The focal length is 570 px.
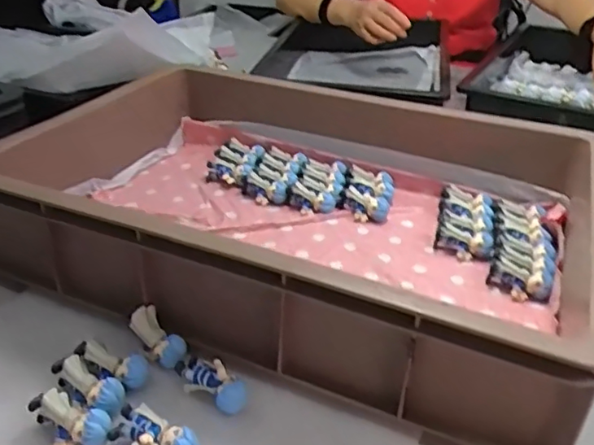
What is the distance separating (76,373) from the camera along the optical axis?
46.5 centimetres

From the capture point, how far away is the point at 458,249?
65.3 centimetres

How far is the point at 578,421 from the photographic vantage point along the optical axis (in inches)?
15.02

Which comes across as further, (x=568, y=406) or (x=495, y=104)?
(x=495, y=104)

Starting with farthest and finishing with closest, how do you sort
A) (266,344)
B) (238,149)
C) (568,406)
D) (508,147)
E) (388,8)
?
(388,8), (238,149), (508,147), (266,344), (568,406)

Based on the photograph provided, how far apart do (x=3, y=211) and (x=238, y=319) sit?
256 millimetres

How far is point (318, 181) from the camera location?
746 millimetres

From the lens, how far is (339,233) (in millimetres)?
700

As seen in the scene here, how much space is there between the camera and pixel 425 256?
66.7cm

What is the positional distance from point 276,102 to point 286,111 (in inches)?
0.82

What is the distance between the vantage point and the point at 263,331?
49.2cm

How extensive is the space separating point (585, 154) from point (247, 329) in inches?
17.39

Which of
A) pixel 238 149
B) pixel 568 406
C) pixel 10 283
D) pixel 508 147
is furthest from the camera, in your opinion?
pixel 238 149

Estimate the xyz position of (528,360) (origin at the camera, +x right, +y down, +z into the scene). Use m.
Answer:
(0.150, 0.090, 0.375)

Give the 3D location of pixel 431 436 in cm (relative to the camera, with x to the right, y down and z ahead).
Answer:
(10.4, 16.5, 44.4)

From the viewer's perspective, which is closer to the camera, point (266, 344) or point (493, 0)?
point (266, 344)

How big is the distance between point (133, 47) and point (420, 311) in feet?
1.93

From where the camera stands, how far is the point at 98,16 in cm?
119.3

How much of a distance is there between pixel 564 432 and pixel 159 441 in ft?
0.92

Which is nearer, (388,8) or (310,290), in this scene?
(310,290)

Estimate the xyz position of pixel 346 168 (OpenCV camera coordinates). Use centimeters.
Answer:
(6.7, -7.3, 77.9)

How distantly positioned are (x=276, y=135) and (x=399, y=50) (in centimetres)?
50.2

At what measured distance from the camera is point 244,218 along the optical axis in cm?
71.7
